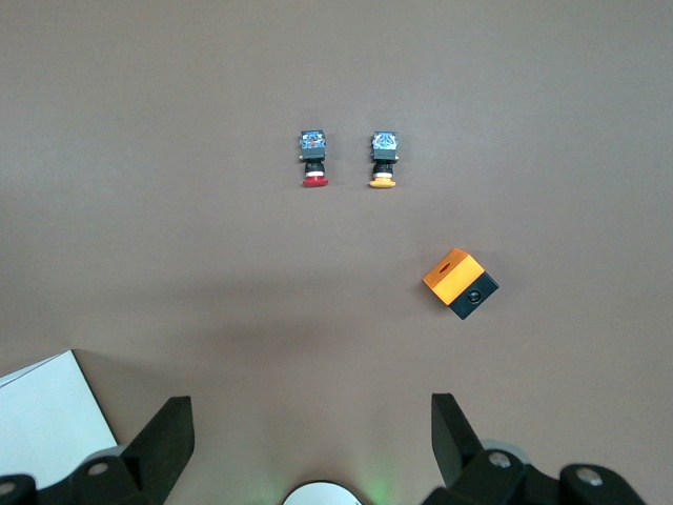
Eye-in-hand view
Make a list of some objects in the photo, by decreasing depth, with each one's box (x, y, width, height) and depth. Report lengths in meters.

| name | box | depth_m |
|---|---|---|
| orange and black block | [369, 132, 30, 56] | 0.592 |
| white box | [0, 350, 117, 139] | 0.572 |
| orange and black block | [423, 248, 76, 72] | 0.565 |

